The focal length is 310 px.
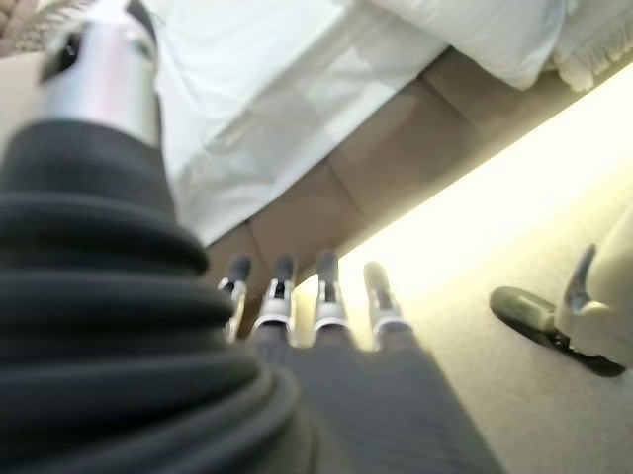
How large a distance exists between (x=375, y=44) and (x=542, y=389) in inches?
22.40

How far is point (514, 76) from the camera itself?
0.382m

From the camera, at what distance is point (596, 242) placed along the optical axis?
50.7cm

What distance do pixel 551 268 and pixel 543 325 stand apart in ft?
0.340

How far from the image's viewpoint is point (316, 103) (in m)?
0.507

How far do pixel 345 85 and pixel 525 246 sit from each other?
16.41 inches

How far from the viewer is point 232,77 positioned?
538 millimetres

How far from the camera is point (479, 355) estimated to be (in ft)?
1.729

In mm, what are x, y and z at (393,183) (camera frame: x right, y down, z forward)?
(160, -54, 501)

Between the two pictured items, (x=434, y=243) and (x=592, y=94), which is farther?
(x=434, y=243)

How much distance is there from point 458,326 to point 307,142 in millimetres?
421

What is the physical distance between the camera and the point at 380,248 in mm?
657

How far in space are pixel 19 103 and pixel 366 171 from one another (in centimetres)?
78.8

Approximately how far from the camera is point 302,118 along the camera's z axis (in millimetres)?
518

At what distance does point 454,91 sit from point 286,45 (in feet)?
0.865

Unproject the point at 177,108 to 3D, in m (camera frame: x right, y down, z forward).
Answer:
(-0.218, -0.204, 0.592)

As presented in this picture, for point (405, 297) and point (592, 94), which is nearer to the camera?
point (592, 94)

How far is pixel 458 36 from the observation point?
37.9 cm

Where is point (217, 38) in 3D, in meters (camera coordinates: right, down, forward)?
(-0.146, -0.341, 0.606)

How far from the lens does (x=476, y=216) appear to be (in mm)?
607
